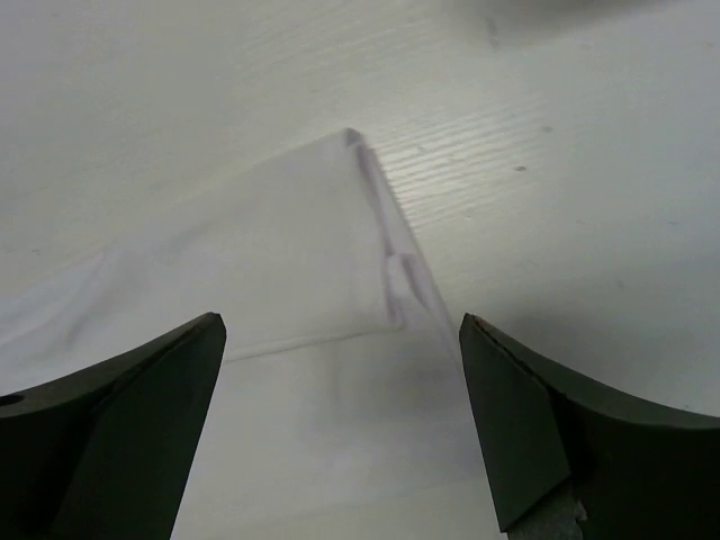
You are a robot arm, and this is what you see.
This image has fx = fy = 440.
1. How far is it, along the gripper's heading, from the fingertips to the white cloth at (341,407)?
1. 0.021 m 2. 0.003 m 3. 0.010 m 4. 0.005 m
1.
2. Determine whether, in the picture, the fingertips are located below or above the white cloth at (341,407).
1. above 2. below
1.
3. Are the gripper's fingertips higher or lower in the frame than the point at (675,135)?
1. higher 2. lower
2.
